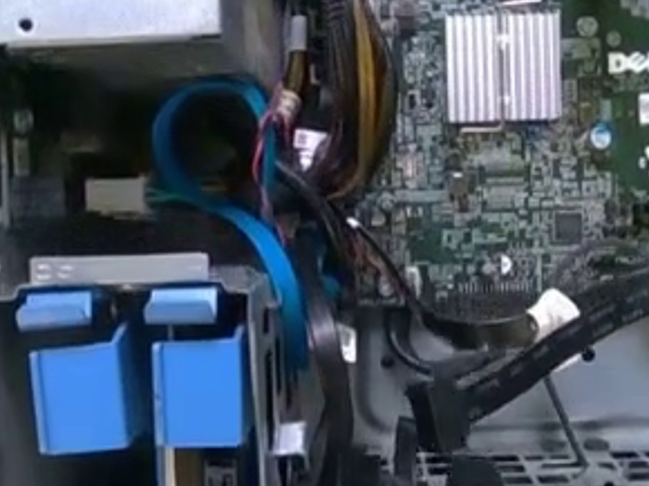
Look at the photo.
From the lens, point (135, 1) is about 20.2 centimetres away.
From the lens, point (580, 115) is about 33.8 centimetres away.
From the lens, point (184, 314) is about 21.0 centimetres away.
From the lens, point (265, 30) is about 28.8 centimetres away.
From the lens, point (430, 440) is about 17.6 centimetres away.
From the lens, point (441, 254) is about 34.7 centimetres away.
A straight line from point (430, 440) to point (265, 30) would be 16.2 centimetres long.
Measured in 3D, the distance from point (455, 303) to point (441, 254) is 2.0 centimetres.
